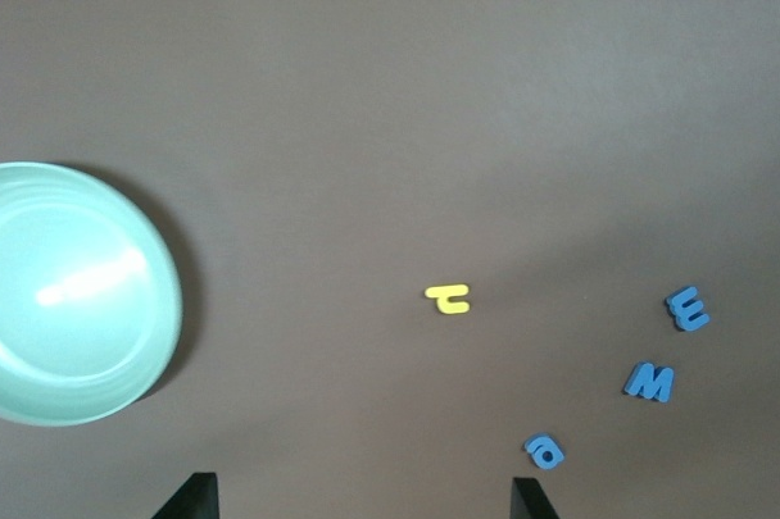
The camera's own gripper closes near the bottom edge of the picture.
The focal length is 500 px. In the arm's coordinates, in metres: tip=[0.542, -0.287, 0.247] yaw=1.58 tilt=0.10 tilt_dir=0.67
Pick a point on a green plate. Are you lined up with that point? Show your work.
Green plate: pixel (82, 295)
Spot straight below the gripper: (364, 336)
Gap right in the picture ≈ -0.221 m
Gap up in the picture ≈ 0.042 m
Picture right, in the arm's axes = (cos(yaw), sin(yaw)) = (cos(1.58), sin(1.58)) = (-0.009, 1.000)
Picture up, in the arm's axes = (-sin(yaw), cos(yaw)) = (-1.000, -0.009)
Move = gap right × picture right + gap up × picture up = -0.221 × (-0.009, 1.000) + 0.042 × (-1.000, -0.009) = (-0.040, -0.221) m
Target = tip + move = (0.542, -0.287) + (-0.040, -0.221) = (0.502, -0.508) m
Length of the move = √((-0.040)² + (-0.221)²) = 0.225 m
Lined up (within 0.02 m)? 0.225 ≥ 0.02, so no
